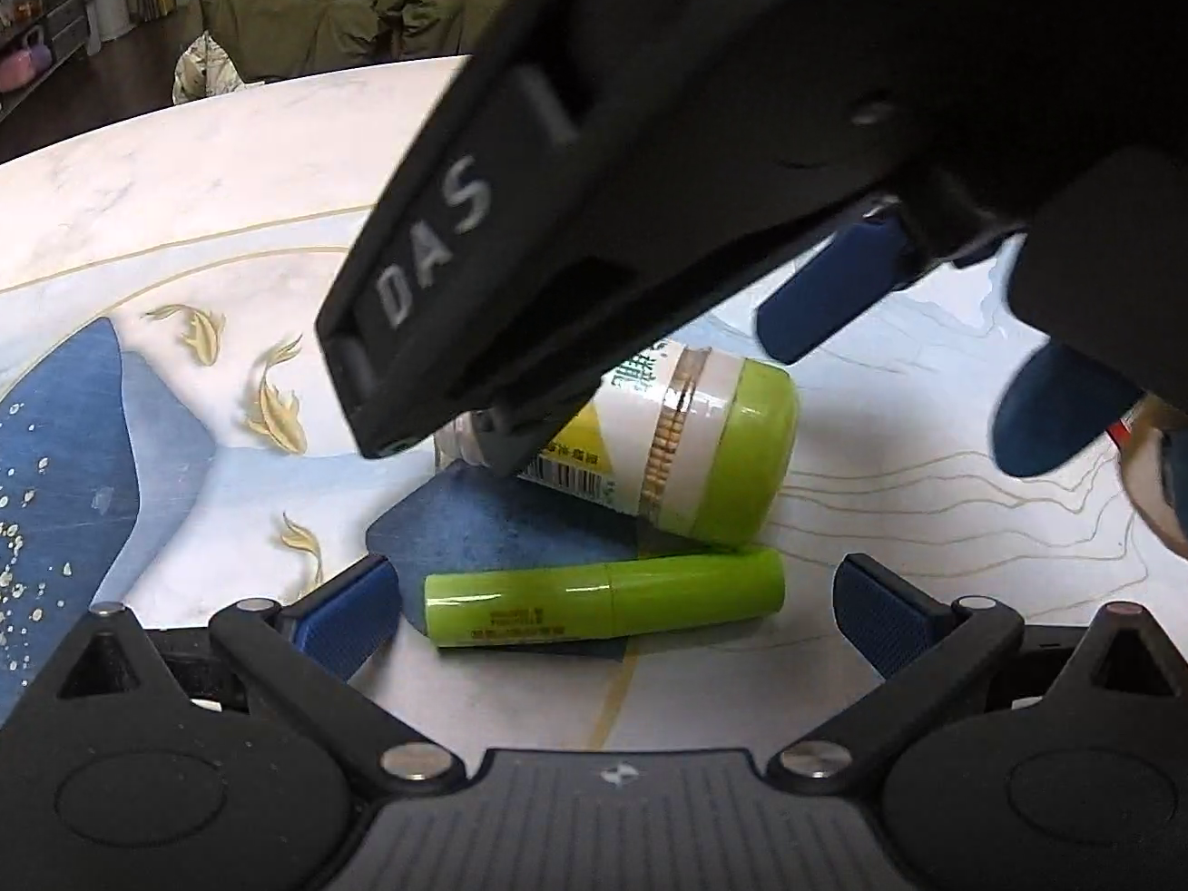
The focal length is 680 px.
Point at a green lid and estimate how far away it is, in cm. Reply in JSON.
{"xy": [748, 472], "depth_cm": 14.2}
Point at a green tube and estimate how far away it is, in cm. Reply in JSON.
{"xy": [652, 594], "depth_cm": 14.4}
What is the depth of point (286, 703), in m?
0.07
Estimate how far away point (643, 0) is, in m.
0.04
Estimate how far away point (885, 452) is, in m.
0.20
